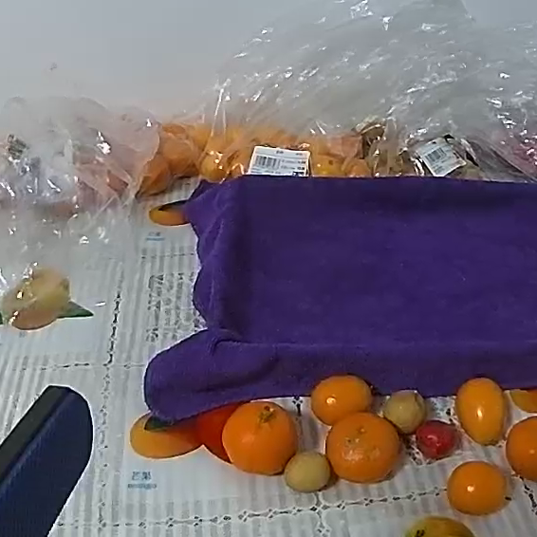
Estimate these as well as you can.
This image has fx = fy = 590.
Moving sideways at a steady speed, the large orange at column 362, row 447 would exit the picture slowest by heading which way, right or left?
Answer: left
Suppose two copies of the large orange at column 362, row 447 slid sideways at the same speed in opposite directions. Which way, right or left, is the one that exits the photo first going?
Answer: right
